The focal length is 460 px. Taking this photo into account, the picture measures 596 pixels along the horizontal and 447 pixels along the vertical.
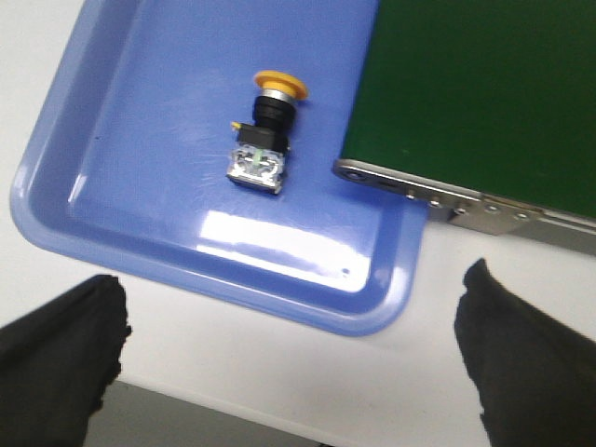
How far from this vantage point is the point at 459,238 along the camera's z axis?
311 millimetres

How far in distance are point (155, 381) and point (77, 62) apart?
0.222 meters

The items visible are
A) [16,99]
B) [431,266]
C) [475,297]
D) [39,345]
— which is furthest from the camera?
[16,99]

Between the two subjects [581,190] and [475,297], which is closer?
[475,297]

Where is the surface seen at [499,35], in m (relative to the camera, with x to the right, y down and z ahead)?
(0.117, -0.097, 0.268)

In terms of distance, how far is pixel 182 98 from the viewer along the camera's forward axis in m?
0.341

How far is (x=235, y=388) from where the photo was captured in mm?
294

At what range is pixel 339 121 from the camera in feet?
1.084

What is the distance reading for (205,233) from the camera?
318mm

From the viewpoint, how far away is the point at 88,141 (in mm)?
334

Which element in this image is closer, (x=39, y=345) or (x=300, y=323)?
(x=39, y=345)

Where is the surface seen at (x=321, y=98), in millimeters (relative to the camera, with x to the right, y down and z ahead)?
(17, -77, 335)

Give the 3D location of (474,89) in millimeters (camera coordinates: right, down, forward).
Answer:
(100, -64, 261)

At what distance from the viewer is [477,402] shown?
28.6 centimetres

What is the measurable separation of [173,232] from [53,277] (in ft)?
0.283

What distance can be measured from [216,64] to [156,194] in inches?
4.23

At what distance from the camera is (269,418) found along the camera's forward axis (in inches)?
11.36

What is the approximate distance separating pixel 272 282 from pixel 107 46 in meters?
0.212

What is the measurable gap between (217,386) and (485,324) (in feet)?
0.790

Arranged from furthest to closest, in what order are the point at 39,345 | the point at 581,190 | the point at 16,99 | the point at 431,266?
the point at 16,99
the point at 431,266
the point at 581,190
the point at 39,345

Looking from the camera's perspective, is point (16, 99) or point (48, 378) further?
point (16, 99)

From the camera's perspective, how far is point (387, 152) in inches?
10.03

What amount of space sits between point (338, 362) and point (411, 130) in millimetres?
153
